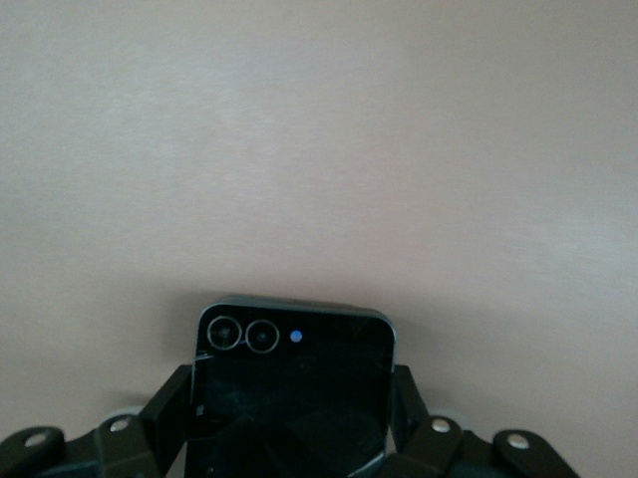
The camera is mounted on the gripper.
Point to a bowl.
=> No bowl visible
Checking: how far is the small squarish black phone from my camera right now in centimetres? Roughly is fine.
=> 14
